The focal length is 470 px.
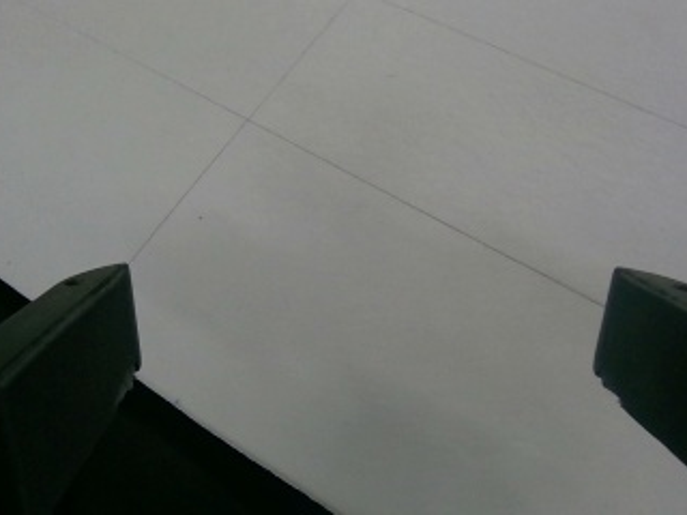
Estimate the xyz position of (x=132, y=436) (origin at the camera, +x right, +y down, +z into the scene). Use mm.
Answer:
(-71, 61, 153)

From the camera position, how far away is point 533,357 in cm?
16.6

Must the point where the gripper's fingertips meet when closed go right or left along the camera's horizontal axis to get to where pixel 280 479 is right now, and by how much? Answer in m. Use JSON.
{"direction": "left", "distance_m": 0.024}

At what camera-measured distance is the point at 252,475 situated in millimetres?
151

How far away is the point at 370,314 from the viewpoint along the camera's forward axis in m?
0.170

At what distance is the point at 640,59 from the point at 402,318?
166 mm

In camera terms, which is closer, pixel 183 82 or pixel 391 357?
pixel 391 357

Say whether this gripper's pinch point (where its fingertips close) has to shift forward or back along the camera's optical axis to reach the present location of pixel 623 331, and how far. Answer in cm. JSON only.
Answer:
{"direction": "back", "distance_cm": 2.0}

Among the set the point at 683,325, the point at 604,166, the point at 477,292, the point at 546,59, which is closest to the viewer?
the point at 683,325

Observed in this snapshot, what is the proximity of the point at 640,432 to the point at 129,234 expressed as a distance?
0.196 metres

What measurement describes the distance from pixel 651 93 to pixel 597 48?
3.2cm

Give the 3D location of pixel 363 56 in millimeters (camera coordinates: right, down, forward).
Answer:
(9, -92, 214)

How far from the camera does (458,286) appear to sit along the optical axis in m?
0.175

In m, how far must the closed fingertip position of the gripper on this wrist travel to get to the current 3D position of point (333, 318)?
0.059

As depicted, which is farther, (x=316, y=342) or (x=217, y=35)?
(x=217, y=35)

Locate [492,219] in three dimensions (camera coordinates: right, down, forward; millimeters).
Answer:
(58, -15, 186)

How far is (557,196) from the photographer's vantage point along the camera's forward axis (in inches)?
7.48

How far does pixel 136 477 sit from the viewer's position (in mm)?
149

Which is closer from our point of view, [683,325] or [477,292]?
[683,325]

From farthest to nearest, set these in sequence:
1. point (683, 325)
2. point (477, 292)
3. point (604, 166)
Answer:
point (604, 166) > point (477, 292) > point (683, 325)

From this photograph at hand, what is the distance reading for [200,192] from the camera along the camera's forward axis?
0.614 ft

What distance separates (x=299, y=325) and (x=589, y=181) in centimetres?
13.0

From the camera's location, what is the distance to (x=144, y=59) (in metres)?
0.212

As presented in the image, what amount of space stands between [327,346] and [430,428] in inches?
1.73

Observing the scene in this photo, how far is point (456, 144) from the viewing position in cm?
19.8

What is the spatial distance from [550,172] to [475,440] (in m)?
0.110

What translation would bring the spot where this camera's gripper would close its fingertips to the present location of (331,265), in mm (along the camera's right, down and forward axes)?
(-8, -6, 64)
